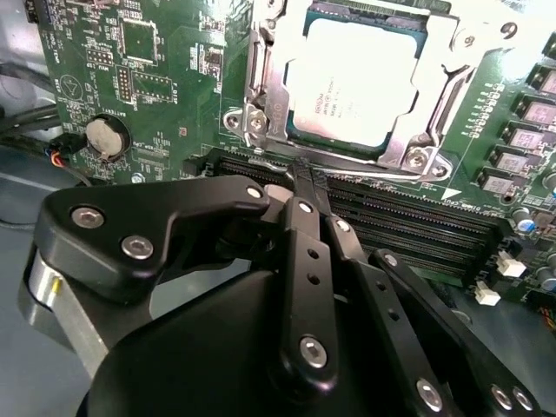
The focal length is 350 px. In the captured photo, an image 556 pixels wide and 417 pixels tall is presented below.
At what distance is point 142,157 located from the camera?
18.3 centimetres

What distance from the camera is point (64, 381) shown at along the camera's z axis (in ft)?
0.396

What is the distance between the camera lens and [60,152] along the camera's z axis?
0.171m

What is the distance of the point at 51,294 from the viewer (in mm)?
72

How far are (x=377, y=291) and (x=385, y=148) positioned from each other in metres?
0.073

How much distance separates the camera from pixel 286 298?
7.3cm

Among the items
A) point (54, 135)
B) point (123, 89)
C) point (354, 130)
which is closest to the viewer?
point (354, 130)

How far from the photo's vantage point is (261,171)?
0.544 ft

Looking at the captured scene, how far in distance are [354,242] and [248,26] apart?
0.303ft

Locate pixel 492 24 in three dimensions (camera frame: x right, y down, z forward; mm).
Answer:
(72, -61, 115)

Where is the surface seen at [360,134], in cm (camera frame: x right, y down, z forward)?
(3.4, -3.0, 14.0)

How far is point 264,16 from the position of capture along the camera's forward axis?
0.414 feet

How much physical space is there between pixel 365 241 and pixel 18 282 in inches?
6.37

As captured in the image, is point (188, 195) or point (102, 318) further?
point (188, 195)

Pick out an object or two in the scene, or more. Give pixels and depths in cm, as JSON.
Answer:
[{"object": "green motherboard", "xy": [165, 87], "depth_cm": 15.7}]

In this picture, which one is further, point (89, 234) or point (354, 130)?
point (354, 130)

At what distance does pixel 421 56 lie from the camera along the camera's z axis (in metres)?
0.120
